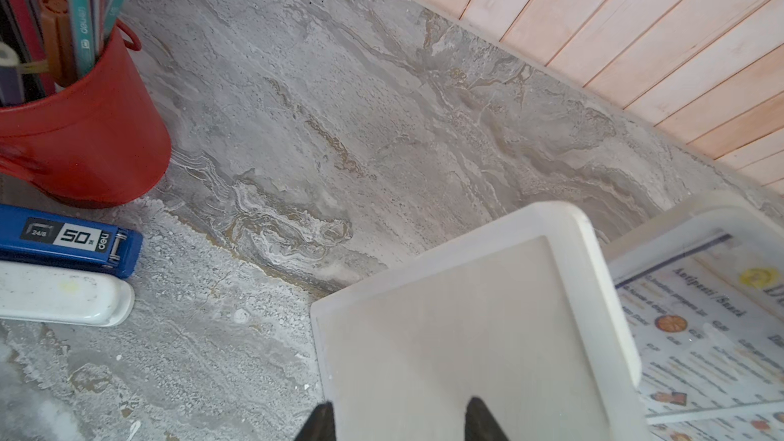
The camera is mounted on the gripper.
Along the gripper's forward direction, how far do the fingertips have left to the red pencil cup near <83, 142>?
0.121 m.

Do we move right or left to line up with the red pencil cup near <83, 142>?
Left.

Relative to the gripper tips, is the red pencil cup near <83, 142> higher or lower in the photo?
In the photo, the red pencil cup near <83, 142> appears higher than the gripper tips.

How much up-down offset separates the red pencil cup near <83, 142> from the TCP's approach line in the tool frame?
Offset is 0.041 m up.

